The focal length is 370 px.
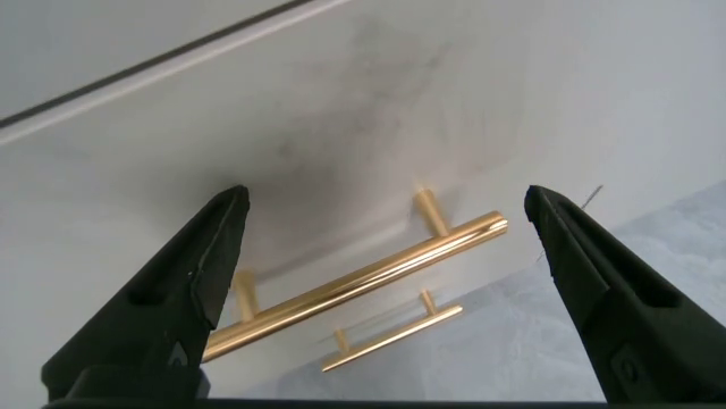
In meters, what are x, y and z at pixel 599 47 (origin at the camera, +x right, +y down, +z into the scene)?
(0.085, -0.056, 0.133)

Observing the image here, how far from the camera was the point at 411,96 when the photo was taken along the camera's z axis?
12.1 cm

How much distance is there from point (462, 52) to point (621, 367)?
0.302 feet

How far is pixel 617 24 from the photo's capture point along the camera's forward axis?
12.9cm

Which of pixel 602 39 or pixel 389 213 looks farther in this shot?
pixel 389 213

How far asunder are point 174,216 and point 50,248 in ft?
0.129

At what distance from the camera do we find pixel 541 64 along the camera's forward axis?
0.425 feet

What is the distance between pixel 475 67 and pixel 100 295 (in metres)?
0.166

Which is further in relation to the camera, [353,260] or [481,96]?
[353,260]

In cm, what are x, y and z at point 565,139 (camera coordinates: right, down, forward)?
(9.4, -3.0, 17.3)

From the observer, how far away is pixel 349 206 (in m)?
0.156

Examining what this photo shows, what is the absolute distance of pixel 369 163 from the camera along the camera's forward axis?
139 mm

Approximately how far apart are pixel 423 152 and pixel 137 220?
0.104 m

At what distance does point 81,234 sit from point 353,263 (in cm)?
11.7

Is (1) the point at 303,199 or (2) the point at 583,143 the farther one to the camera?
(2) the point at 583,143

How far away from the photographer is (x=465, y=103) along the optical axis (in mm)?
132

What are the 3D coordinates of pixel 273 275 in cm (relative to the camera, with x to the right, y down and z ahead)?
(-4.3, 3.5, 17.9)

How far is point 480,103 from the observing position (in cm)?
13.5

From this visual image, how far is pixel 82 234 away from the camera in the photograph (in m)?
0.120

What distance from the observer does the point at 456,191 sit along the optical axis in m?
0.175

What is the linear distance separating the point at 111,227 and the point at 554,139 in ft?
0.592
